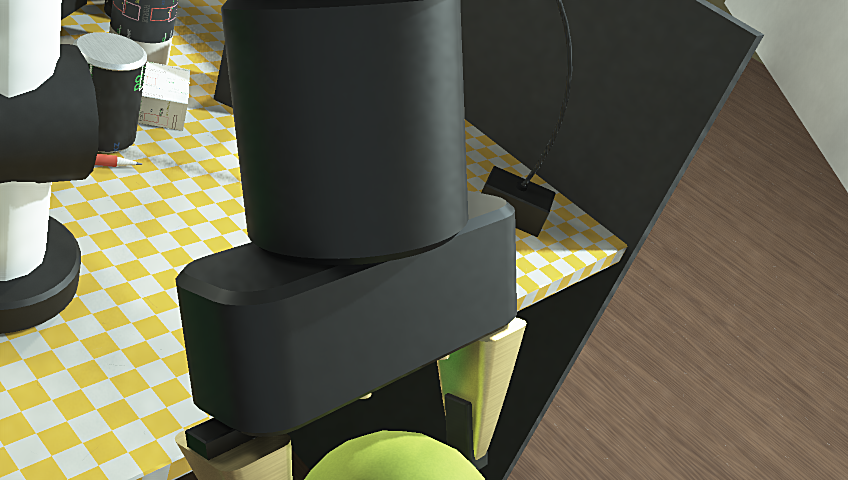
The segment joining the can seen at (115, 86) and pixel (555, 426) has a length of 58.6 in.
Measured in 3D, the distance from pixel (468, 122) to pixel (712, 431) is 54.0 in.
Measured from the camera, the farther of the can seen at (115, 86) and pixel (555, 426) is pixel (555, 426).
